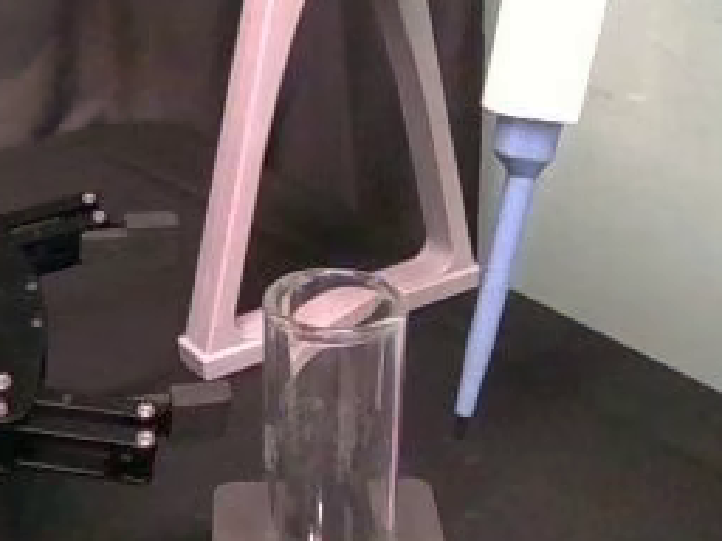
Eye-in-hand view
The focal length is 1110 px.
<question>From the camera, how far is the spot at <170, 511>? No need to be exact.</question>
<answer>About 17in.</answer>
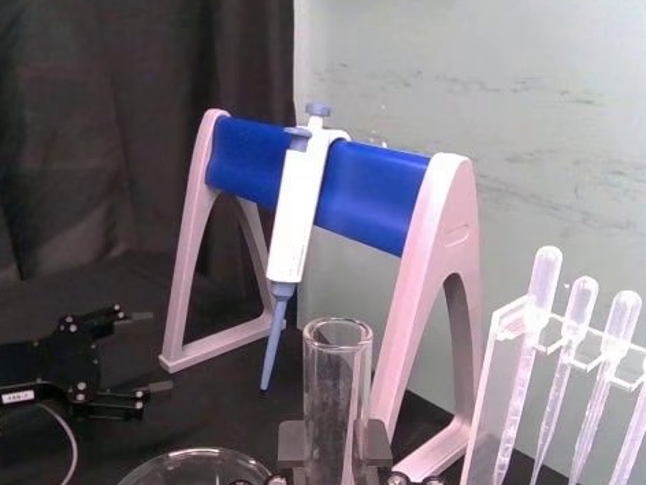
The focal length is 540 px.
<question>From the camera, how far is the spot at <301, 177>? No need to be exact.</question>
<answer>About 16in.</answer>
